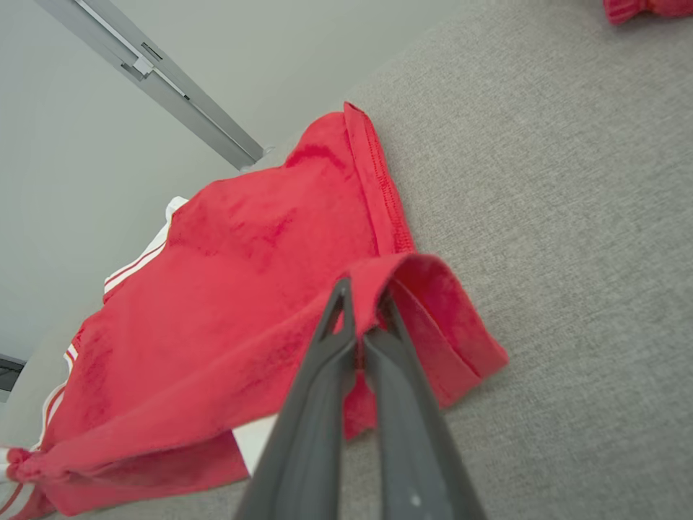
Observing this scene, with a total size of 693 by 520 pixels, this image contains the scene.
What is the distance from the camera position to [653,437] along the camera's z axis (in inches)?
4.23

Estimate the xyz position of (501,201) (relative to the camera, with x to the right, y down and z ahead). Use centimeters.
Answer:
(7.7, -2.9, 17.7)

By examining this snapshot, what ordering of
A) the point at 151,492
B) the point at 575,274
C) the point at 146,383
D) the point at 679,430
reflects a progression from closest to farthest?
the point at 679,430, the point at 575,274, the point at 151,492, the point at 146,383

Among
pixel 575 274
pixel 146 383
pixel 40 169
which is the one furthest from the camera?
pixel 40 169

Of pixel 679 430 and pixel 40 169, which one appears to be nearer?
pixel 679 430

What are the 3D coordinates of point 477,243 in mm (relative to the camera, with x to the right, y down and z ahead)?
(64, -8, 172)

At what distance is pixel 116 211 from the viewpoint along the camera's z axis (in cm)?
77.4

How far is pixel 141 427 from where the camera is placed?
170mm

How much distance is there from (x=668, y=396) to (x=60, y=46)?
0.809 metres

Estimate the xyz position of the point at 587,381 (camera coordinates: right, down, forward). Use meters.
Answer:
(0.085, 0.043, 0.123)

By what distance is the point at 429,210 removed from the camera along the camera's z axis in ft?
0.654

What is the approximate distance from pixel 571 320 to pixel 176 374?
0.236 meters

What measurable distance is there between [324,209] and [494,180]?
0.101 metres

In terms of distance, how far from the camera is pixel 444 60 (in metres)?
0.276

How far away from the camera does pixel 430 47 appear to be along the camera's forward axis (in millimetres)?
303

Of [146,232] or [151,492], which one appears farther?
[146,232]

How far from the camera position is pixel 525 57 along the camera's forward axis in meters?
0.221

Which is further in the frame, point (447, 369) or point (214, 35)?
point (214, 35)

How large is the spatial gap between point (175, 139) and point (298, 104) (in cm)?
25.1

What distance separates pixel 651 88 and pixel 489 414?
0.551 ft

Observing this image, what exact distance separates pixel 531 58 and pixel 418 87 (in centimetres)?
8.3

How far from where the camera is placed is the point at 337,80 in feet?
2.137

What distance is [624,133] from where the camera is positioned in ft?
0.519
